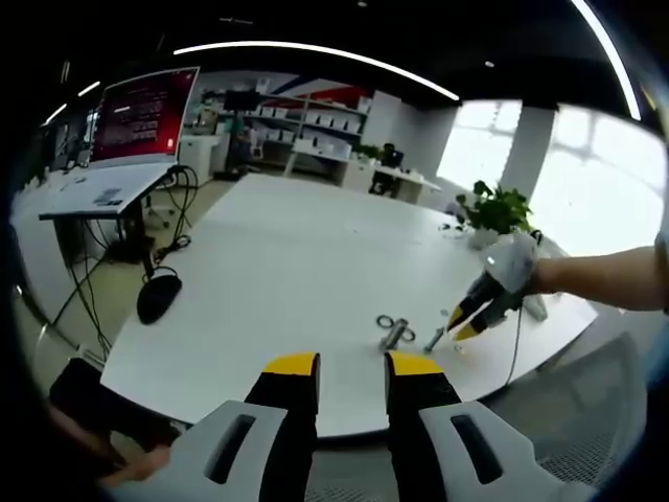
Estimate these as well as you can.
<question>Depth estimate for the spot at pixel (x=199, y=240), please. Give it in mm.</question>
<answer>Seen from the camera, the spot at pixel (x=199, y=240) lies at a depth of 457 mm.</answer>
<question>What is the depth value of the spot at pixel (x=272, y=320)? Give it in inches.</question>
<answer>The spot at pixel (x=272, y=320) has a depth from the camera of 13.2 in.</answer>
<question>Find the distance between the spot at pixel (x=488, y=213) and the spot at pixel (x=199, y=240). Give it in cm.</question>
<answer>The vector from the spot at pixel (x=488, y=213) to the spot at pixel (x=199, y=240) has a length of 114.3 cm.</answer>
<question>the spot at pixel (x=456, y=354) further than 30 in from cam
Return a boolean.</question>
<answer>False</answer>
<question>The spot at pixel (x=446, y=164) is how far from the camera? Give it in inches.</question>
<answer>In this image, the depth of the spot at pixel (x=446, y=164) is roughly 154.5 in.</answer>
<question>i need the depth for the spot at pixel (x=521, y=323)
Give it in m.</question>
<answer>Measured from the camera, the spot at pixel (x=521, y=323) is 0.498 m away.</answer>
